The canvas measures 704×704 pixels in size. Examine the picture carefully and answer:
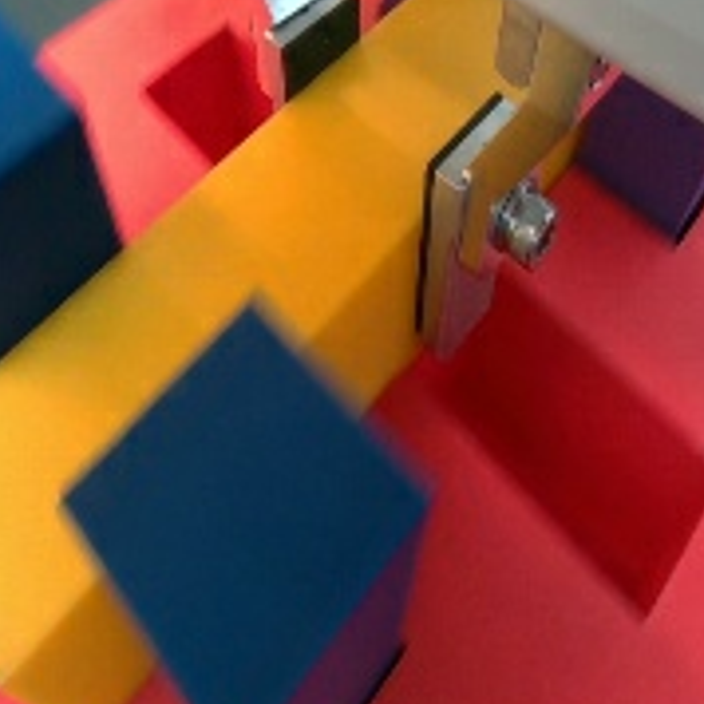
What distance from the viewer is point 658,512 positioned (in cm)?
15.0

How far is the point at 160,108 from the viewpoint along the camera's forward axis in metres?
0.188

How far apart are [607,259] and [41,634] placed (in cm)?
13.5

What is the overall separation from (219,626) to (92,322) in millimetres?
60

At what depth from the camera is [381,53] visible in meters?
0.137

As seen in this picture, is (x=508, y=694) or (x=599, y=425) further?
(x=599, y=425)

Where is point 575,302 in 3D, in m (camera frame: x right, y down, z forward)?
(0.053, -0.009, 0.148)

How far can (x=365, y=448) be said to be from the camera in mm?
70

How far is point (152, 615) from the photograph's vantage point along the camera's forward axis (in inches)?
2.44

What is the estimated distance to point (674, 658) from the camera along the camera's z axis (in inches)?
4.46

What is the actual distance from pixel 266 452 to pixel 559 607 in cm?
7.4

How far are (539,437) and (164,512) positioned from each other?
127 millimetres

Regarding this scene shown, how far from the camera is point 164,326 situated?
10.6 cm

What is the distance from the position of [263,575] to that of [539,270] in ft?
0.355

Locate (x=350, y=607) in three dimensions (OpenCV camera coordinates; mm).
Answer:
(0, 20, 63)

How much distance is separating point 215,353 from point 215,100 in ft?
0.478

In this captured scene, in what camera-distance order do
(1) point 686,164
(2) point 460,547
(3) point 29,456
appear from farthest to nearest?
(1) point 686,164
(2) point 460,547
(3) point 29,456

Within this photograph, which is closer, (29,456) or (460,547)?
(29,456)

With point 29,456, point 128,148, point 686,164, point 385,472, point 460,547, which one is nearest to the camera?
point 385,472

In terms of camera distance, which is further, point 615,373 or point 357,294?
point 615,373

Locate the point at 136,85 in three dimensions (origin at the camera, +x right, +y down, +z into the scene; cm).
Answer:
(-6.3, -5.8, 18.0)

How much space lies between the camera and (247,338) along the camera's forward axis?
0.076 m

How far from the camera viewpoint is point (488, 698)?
0.361 ft
